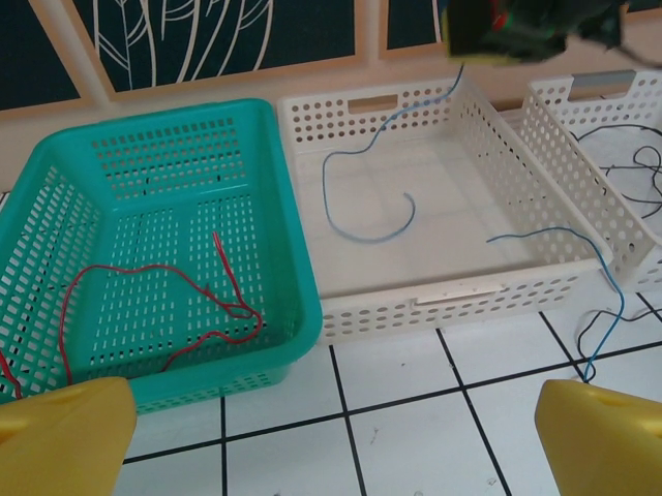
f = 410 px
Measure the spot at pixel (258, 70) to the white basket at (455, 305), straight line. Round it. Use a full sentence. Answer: The vector from the spot at pixel (258, 70) to the white basket at (455, 305) has a length of 39 centimetres.
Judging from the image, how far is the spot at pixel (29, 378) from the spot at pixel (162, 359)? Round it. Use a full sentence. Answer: The distance separating the spot at pixel (29, 378) and the spot at pixel (162, 359) is roughly 10 centimetres.
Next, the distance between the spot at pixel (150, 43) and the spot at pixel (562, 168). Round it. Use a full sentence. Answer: The segment joining the spot at pixel (150, 43) and the spot at pixel (562, 168) has a length of 49 centimetres.
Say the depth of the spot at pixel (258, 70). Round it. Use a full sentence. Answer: Judging by eye, the spot at pixel (258, 70) is 52 centimetres from the camera.
